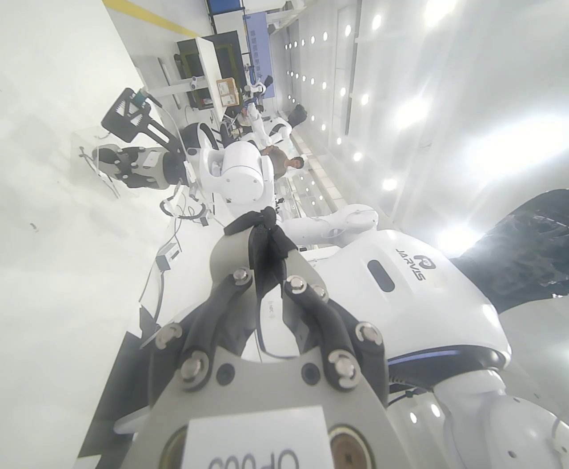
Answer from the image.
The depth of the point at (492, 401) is 10.9 inches.
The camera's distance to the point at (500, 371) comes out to 12.2 inches.
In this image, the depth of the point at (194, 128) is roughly 85.1 inches.
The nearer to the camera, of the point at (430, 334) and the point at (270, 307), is the point at (430, 334).
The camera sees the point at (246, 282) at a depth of 3.5 inches.
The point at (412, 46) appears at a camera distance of 122.6 inches.
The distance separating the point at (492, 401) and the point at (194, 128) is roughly 102.7 inches.
